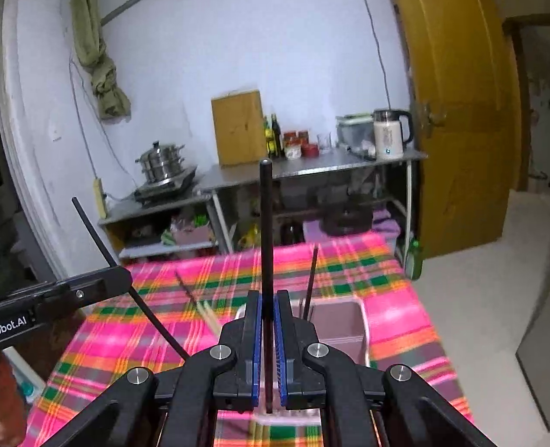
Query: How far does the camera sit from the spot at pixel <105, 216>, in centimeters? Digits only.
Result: 137.3
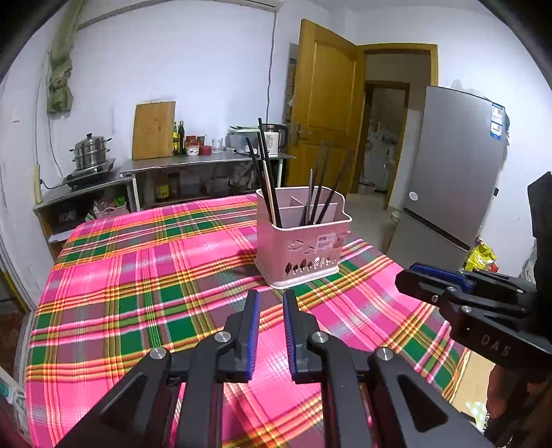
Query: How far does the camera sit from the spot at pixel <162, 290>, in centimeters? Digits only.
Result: 31.4
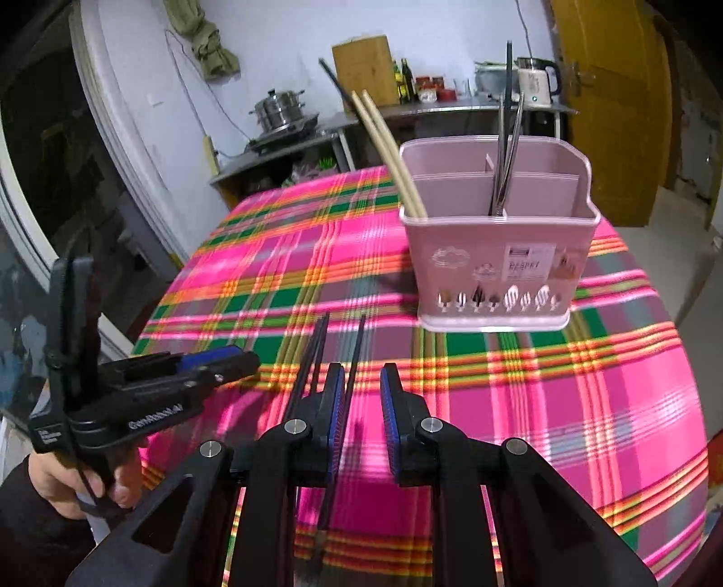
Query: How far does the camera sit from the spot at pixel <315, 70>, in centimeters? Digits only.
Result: 116.7
